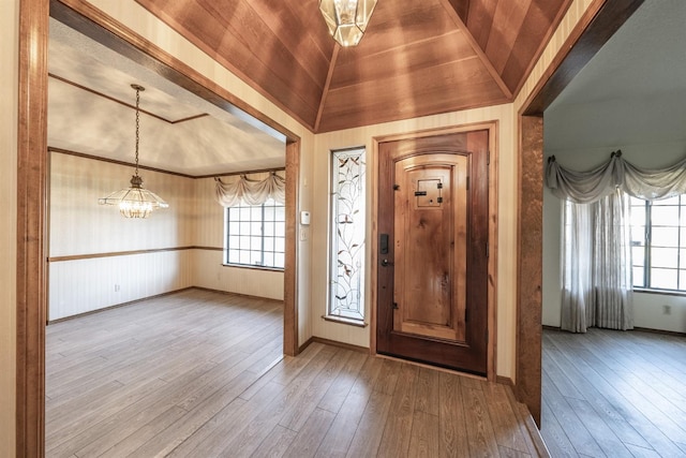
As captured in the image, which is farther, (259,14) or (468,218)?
(468,218)

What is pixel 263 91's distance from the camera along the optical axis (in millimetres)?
2150

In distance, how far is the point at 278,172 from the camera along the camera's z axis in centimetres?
465

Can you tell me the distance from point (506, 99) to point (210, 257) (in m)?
5.55

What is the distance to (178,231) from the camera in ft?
17.5

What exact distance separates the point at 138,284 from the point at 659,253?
8.19m

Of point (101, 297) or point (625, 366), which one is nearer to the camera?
point (625, 366)

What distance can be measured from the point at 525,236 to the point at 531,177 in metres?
0.44

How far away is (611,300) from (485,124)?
345 cm

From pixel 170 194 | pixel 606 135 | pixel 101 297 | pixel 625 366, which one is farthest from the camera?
pixel 170 194

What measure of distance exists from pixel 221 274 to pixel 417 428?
4.67 m

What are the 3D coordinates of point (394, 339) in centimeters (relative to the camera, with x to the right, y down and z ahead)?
(52, 110, 257)

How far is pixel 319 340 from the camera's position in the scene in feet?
9.57

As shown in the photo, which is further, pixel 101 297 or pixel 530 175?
pixel 101 297

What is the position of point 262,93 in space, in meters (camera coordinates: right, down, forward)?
(-0.67, -1.13, 2.15)

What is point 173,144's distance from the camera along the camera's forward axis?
4.28 meters

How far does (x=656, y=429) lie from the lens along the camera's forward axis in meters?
1.84

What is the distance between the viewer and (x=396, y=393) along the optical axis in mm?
2068

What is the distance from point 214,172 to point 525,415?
18.5 ft

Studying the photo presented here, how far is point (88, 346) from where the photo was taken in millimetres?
2855

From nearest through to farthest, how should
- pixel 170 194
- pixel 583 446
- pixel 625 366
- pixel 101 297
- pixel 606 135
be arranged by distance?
pixel 583 446, pixel 625 366, pixel 606 135, pixel 101 297, pixel 170 194

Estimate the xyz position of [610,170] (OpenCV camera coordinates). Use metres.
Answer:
(3.65, -0.81, 3.52)

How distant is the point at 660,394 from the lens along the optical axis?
88.1 inches
